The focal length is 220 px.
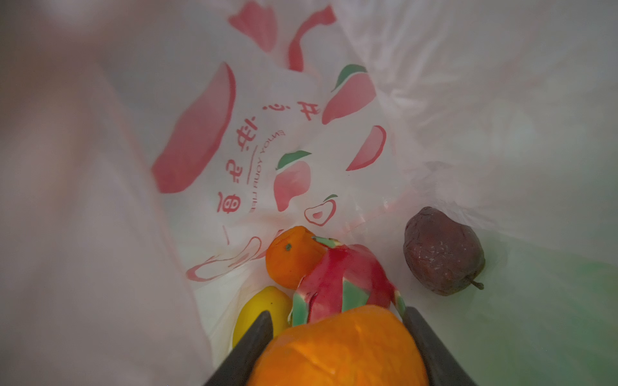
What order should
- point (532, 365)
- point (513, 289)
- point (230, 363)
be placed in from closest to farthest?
point (230, 363)
point (532, 365)
point (513, 289)

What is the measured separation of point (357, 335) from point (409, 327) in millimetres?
25

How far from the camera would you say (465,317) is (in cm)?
21.6

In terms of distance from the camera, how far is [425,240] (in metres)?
0.202

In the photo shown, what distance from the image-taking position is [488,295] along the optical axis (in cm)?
22.0

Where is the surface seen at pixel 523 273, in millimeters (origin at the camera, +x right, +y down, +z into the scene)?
(198, 68, 221)

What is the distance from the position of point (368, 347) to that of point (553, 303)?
245 millimetres

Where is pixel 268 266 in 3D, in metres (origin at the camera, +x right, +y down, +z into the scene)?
(-0.071, 0.071, 0.250)

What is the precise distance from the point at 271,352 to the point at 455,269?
17.8 cm

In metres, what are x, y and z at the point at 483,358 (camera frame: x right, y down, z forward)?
(0.139, 0.134, 0.196)

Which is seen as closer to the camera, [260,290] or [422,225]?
[422,225]

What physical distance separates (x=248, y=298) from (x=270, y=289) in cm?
2.7

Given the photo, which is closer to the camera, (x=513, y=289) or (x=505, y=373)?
(x=505, y=373)

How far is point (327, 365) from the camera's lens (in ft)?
0.199

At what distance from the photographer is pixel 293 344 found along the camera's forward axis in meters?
0.067

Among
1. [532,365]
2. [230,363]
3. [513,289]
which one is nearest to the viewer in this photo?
[230,363]

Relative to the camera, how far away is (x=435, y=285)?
0.201 metres

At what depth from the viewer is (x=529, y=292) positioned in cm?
21.2

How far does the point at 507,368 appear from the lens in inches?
7.40

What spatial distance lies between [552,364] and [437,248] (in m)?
0.129

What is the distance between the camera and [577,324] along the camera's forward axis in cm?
18.9

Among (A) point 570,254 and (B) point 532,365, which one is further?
(A) point 570,254

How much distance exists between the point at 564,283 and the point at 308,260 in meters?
0.252
